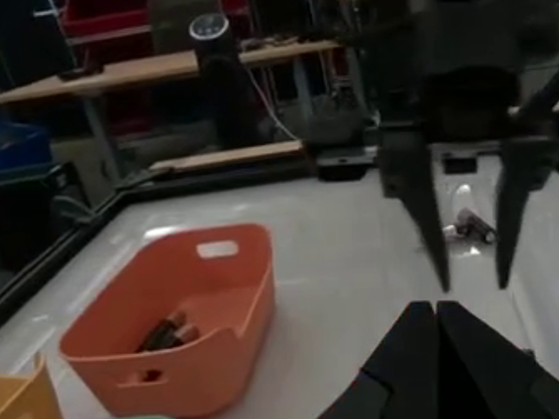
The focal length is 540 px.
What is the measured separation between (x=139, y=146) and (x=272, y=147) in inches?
116.27

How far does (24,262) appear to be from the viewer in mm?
2606

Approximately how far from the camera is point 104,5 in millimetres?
3849

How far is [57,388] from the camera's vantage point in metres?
0.402

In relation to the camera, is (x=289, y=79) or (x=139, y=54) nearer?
(x=289, y=79)

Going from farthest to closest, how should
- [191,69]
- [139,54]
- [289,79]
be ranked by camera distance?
[139,54]
[289,79]
[191,69]

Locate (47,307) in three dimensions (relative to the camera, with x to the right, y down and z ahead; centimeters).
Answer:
(-20.1, 8.8, 52.1)

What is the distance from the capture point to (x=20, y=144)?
3.265 m

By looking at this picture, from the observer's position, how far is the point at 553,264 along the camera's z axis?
38.2 centimetres

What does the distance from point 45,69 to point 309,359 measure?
413.9 centimetres

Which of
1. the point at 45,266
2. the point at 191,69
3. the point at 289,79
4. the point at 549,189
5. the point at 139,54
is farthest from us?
the point at 139,54

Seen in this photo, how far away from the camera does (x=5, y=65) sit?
4.095m

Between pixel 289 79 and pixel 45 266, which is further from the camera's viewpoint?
pixel 289 79

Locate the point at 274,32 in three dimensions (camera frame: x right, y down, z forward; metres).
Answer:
(-0.015, -1.155, 3.648)

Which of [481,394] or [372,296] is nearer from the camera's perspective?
[481,394]

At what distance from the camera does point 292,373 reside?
350 millimetres

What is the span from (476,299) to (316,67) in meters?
3.087

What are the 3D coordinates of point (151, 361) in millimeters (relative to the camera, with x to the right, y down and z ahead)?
(-67, 81, 302)

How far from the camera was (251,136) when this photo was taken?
181.2cm

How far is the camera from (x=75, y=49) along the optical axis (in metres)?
3.882

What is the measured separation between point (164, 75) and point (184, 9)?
0.735 meters

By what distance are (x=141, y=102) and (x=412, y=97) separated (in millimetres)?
3419

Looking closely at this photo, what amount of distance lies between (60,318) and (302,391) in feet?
0.847
